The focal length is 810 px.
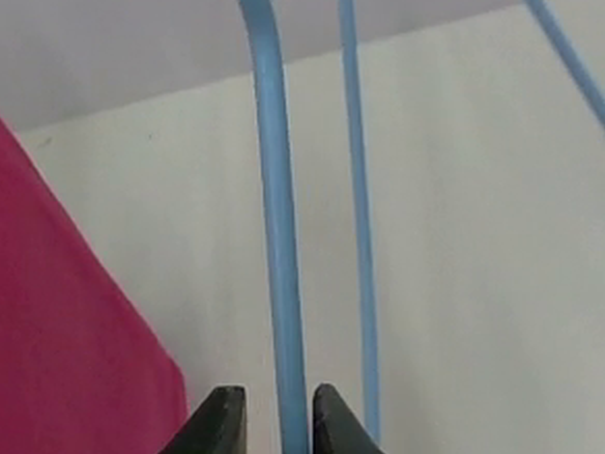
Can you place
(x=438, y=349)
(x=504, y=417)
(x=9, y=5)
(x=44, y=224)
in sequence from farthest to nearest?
(x=9, y=5), (x=438, y=349), (x=504, y=417), (x=44, y=224)

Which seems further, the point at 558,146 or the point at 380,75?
the point at 380,75

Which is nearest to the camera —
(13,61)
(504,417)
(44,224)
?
(44,224)

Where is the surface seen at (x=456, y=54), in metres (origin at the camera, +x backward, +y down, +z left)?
(-0.581, -0.118, -0.107)

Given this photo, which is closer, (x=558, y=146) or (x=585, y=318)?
(x=585, y=318)

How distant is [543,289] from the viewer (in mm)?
476

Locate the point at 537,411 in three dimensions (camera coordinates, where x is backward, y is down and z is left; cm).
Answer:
(-43.8, 10.1, -12.8)

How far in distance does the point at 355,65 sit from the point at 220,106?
103 millimetres

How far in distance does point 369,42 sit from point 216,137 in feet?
0.431

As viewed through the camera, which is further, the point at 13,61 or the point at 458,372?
the point at 13,61

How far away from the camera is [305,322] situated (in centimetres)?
49.7

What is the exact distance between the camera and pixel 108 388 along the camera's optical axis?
0.340 meters

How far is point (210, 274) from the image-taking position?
1.742ft

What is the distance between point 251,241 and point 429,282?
0.398 ft

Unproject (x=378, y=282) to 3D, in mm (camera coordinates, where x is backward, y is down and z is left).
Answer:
(-501, 35, -46)

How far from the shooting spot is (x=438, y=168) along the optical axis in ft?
1.755

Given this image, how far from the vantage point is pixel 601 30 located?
1.854ft

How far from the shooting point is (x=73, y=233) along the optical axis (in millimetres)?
360

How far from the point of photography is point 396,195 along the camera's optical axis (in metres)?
0.531

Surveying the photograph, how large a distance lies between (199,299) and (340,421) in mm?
408

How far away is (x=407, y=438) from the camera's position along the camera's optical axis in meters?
0.445

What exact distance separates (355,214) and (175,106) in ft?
0.592

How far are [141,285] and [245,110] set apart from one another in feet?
0.497
